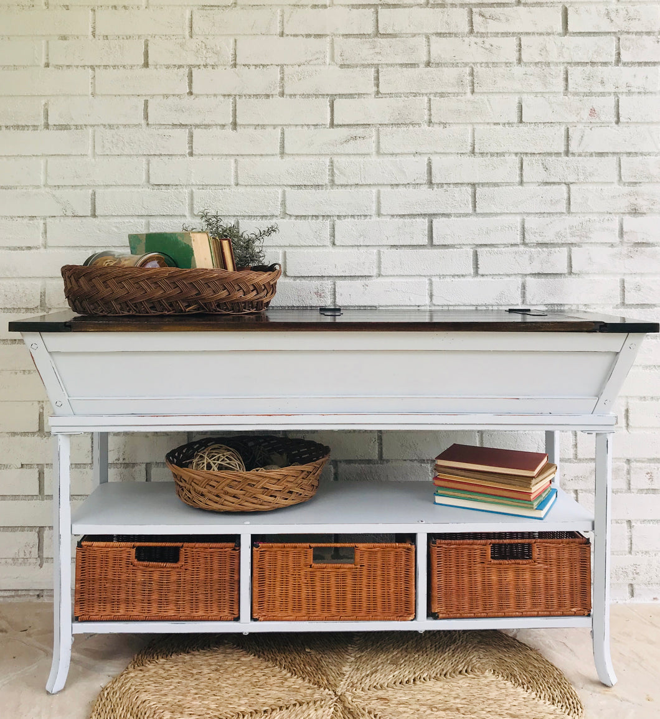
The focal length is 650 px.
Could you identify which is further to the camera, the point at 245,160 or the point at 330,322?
the point at 245,160

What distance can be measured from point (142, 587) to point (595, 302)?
1612 millimetres

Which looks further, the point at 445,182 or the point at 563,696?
the point at 445,182

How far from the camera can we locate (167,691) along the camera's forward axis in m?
1.61

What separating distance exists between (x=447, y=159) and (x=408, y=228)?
26 centimetres

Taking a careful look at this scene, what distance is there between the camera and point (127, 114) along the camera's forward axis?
6.80 feet

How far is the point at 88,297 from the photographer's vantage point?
165 cm

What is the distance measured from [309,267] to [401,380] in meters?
0.66

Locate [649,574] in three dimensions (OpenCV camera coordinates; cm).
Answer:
(106, 71, 215)

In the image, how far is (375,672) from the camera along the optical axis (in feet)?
5.56

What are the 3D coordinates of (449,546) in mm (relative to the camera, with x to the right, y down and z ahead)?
(310, 485, 1680)

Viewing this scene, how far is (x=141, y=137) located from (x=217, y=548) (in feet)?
4.27

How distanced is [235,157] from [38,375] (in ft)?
3.16

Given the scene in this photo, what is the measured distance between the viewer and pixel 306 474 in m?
1.73

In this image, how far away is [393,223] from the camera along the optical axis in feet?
6.89

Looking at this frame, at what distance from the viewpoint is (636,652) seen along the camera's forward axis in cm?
183

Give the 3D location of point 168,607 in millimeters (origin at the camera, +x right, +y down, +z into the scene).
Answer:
(-415, 637, 1668)

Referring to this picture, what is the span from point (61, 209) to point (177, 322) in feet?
2.81

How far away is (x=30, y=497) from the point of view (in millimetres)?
2152

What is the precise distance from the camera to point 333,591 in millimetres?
1670
